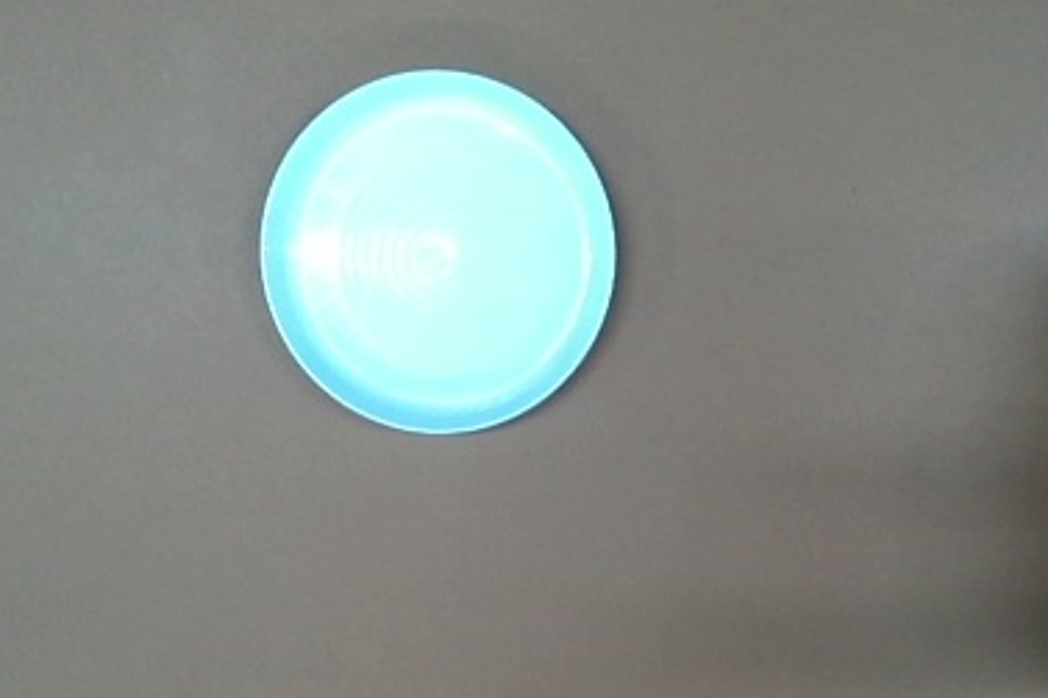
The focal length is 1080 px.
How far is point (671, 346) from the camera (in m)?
0.587
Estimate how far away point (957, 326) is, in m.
0.585
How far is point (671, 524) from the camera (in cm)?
60.2
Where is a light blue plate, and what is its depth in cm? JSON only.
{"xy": [437, 226], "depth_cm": 57.0}
